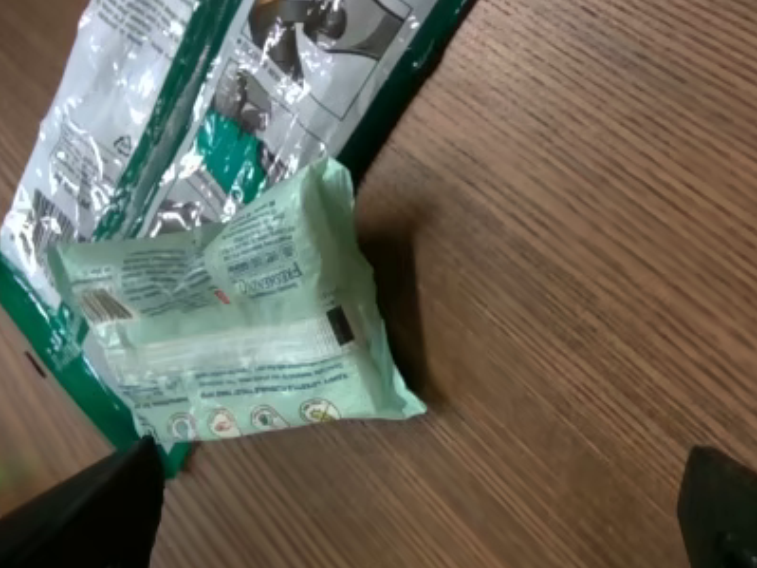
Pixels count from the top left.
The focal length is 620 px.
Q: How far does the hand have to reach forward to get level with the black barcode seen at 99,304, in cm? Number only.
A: 10.7
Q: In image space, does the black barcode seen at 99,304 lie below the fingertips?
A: no
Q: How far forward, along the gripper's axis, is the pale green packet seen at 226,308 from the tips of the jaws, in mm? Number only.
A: 84
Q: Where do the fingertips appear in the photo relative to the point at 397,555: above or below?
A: above
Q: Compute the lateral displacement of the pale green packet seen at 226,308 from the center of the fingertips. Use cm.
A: 5.7 left
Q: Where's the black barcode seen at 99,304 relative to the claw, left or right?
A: left
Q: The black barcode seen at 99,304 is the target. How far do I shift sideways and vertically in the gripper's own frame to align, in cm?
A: 10.9 left; 3.2 down
